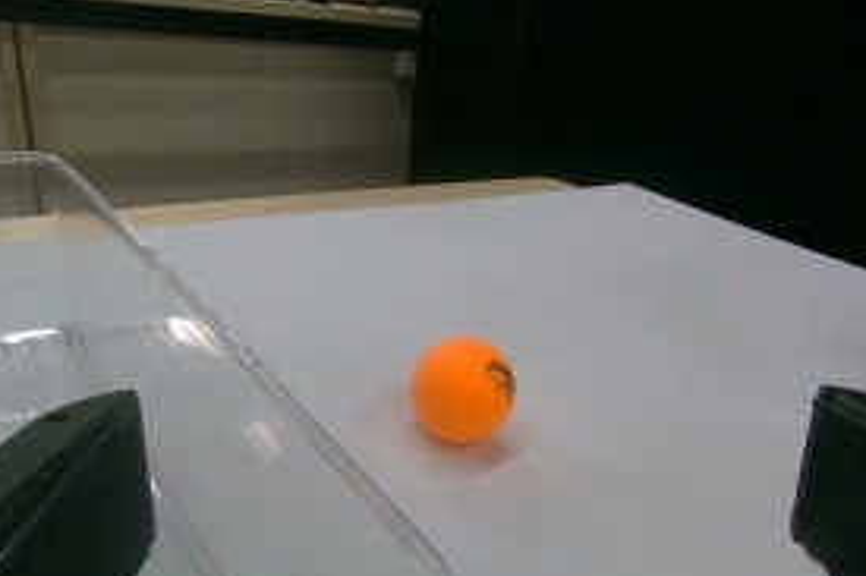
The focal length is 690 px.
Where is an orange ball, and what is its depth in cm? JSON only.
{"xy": [461, 379], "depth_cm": 24.6}
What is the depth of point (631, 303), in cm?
41.9
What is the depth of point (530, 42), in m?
1.390
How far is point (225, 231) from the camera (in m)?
0.431
